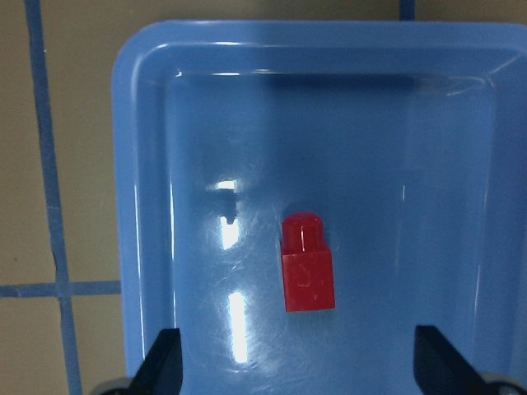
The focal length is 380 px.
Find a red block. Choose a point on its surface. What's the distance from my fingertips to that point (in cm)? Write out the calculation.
Where the fingertips would meet: pixel (295, 335), depth ≈ 16.0 cm
Red block: pixel (306, 254), depth ≈ 23.4 cm
Forward = object depth − fingertip depth = 23.4 − 16.0 = 7.4 cm
Right of the fingertips ≈ 1.3 cm
Down from the fingertips ≈ -2.3 cm
Total distance = √(forward² + right² + down²) = √(7.4² + 1.3² + (-2.3)²) = 7.9 cm
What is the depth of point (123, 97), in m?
0.218
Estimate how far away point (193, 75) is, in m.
0.244
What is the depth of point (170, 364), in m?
0.130
